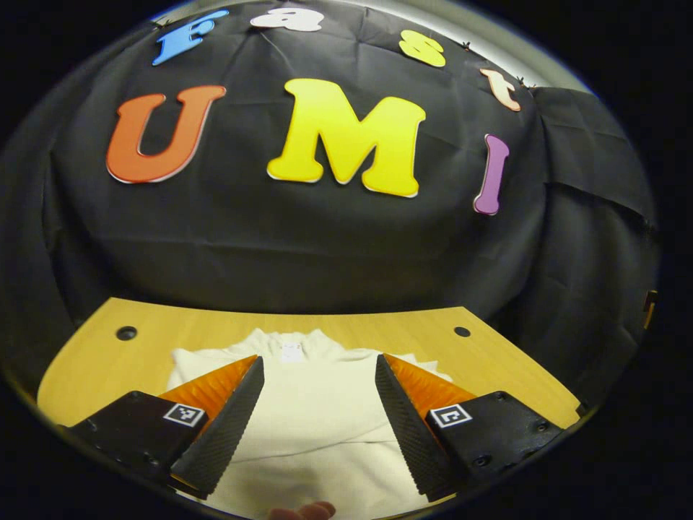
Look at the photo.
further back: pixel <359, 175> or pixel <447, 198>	Pixel <447, 198>
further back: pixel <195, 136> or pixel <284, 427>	Pixel <195, 136>
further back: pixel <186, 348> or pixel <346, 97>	Pixel <346, 97>
